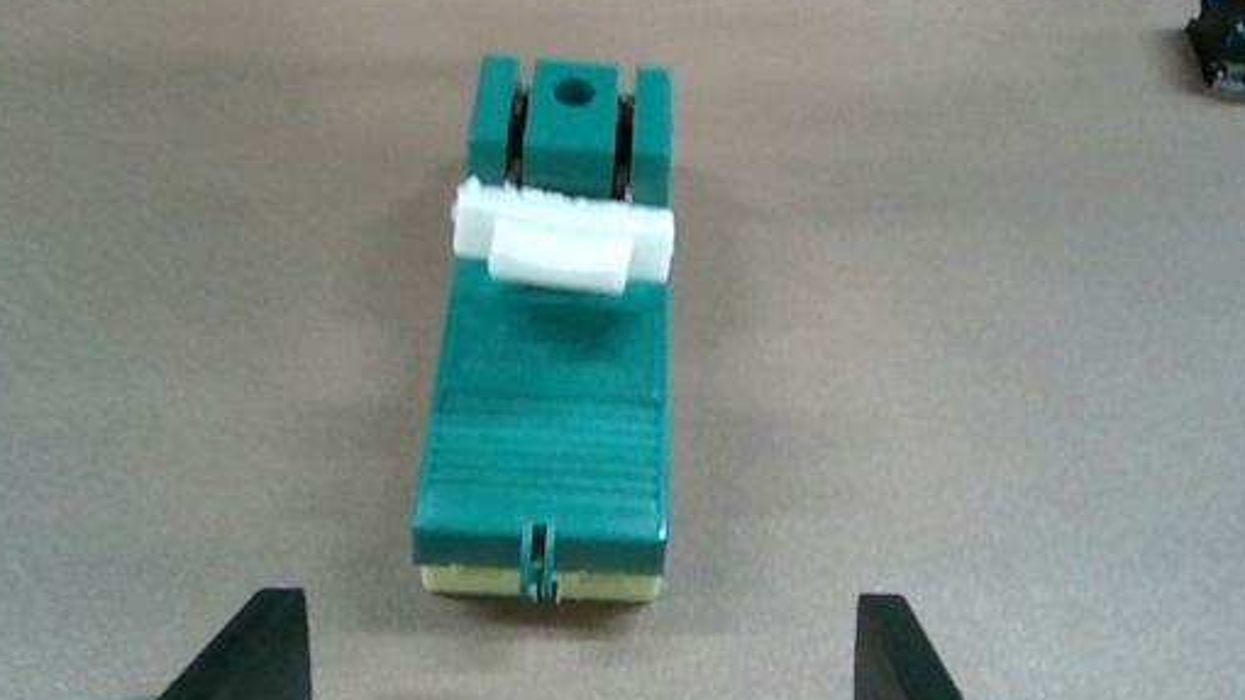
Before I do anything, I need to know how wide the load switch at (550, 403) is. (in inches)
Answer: In reality, the load switch at (550, 403) is 1.7 inches wide.
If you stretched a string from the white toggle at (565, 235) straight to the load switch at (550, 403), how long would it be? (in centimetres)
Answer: Measured in 3D, the distance from the white toggle at (565, 235) to the load switch at (550, 403) is 3.1 centimetres.
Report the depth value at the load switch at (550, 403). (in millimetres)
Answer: Seen from the camera, the load switch at (550, 403) lies at a depth of 172 millimetres.
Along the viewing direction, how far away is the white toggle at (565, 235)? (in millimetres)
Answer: Relative to the camera, the white toggle at (565, 235) sits at a depth of 173 millimetres.
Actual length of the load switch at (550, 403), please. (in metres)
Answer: The longest side of the load switch at (550, 403) is approximately 0.110 metres.
